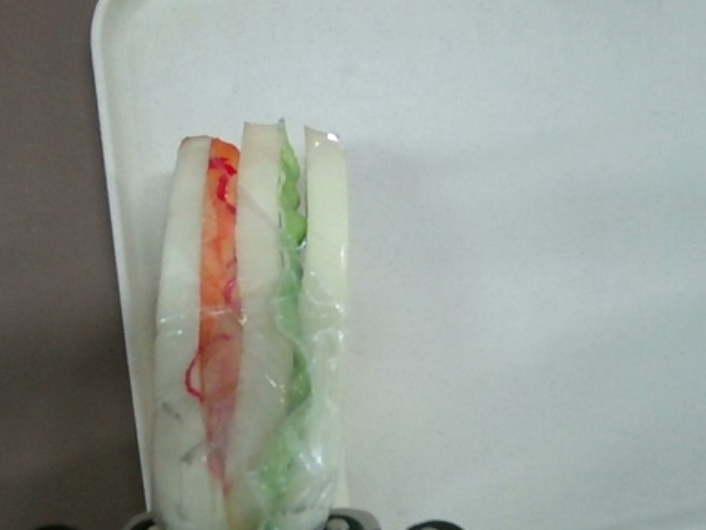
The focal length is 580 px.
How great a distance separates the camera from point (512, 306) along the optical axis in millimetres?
254

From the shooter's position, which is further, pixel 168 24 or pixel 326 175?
pixel 168 24

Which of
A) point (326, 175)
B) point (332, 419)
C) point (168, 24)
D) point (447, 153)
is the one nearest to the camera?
point (332, 419)

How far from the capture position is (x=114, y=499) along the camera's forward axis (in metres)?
0.224

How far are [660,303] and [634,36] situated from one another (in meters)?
0.123

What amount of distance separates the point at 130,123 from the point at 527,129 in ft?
0.544

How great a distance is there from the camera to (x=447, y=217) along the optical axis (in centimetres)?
24.7

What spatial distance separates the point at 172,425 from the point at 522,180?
0.191 m

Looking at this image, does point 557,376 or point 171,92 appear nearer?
point 171,92

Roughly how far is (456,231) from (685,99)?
0.425 ft

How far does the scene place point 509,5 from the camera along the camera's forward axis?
252 mm

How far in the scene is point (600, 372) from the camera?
263 millimetres

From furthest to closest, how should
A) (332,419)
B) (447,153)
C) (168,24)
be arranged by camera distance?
(447,153)
(168,24)
(332,419)

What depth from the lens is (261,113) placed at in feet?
0.758

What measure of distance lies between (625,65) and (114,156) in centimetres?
22.6

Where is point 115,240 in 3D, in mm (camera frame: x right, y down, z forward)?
(-90, -9, 217)

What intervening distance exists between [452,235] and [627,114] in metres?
0.102

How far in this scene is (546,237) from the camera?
0.257 m

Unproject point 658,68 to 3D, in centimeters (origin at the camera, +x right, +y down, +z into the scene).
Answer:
(14.1, -9.1, 26.8)

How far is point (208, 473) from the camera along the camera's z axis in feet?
0.361

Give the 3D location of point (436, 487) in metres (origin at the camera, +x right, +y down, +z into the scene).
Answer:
(0.035, 0.094, 0.248)

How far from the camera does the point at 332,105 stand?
0.237 meters

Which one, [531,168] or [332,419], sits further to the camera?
[531,168]
